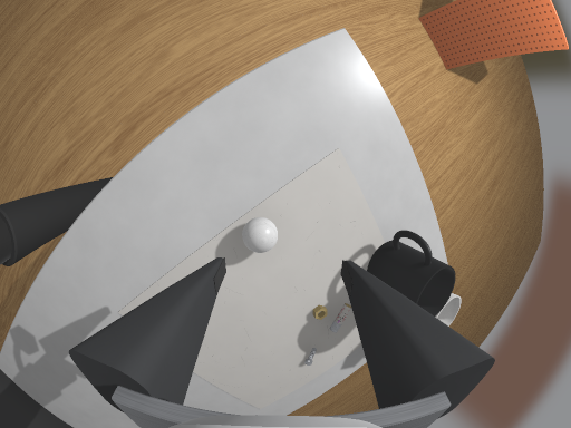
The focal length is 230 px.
Is it the spot at pixel (77, 191) or the ball seen at (260, 234) that's farther from the camera? Answer in JSON. Answer: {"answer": "spot at pixel (77, 191)"}
Distance of the mug seen at (414, 272) from the lens, in millimeters? Answer in JSON. Answer: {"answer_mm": 261}
Measure the straight-line distance from the mug seen at (414, 272) to the ball seen at (260, 234). Report lengths in millimeters. Answer in JSON. Answer: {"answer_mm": 198}
Do you think the spot at pixel (439, 185) or the nut seen at (321, 313) is closer to the camera? Answer in JSON. Answer: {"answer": "nut seen at (321, 313)"}
Tell me which of the spot at pixel (197, 135) and the spot at pixel (477, 94) sits nearer to the lens. Answer in JSON. Answer: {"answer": "spot at pixel (197, 135)"}
The spot at pixel (133, 203) — depth, in millimeters? Answer in JSON. Answer: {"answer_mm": 229}
The spot at pixel (442, 246) — depth, in millimeters? Answer in JSON. Answer: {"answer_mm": 398}
I'd like the distance from the camera to the spot at pixel (335, 310). Report lengths in millimeters. Answer in JSON. Answer: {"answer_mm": 343}
